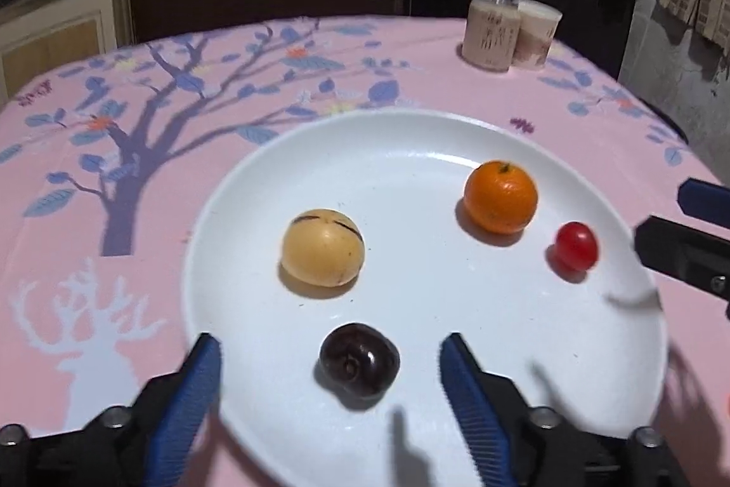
Input: Straight-line distance, the small red tomato located at (x=576, y=249) to the tan round fruit located at (x=323, y=252)? (in centimetres) Digits only.
Output: 14.3
Input: Which is the more distant of the white plate located at (x=557, y=358) and the dark purple plum located at (x=359, y=366)?
Output: white plate
Input: What would you say the width of the tan round fruit located at (x=323, y=252) is? (in centimetres) Digits only.
Output: 4.0
